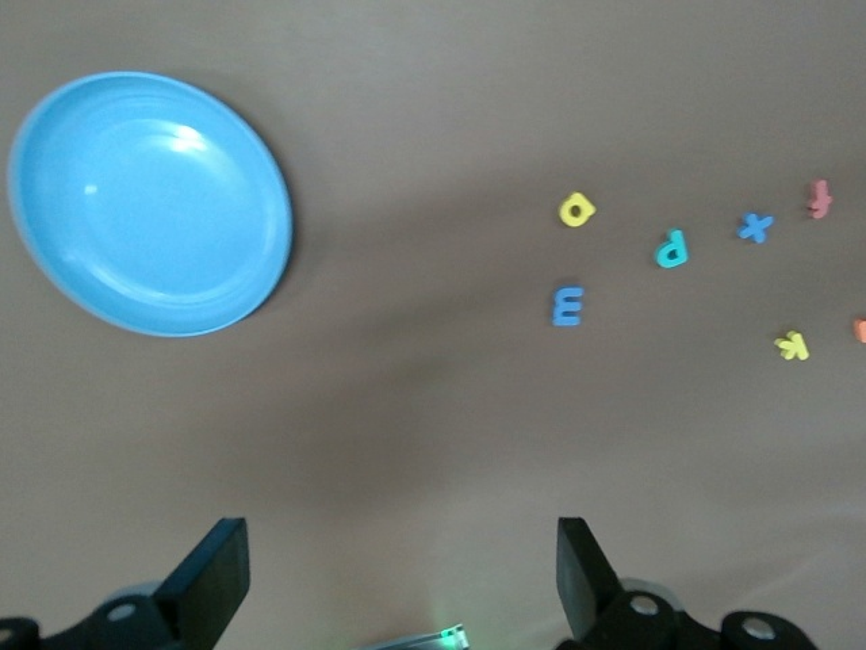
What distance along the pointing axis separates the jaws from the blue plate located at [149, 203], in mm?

256 mm

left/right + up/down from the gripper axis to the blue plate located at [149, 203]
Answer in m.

left: 0.215 m, up: 0.140 m

